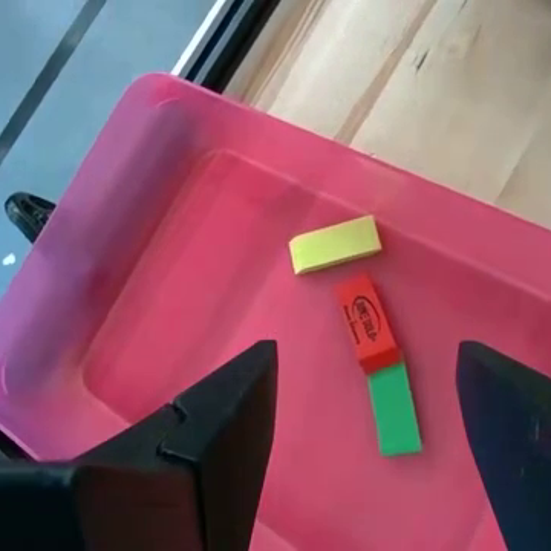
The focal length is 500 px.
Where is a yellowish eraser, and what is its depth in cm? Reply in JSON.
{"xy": [339, 244], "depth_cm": 26.7}
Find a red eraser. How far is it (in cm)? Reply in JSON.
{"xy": [369, 329], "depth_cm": 24.7}
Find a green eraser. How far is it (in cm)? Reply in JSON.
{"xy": [397, 427], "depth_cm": 23.8}
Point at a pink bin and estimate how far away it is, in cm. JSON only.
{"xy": [155, 283], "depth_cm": 29.9}
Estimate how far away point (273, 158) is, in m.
0.288
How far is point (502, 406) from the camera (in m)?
0.083
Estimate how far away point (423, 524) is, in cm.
23.3
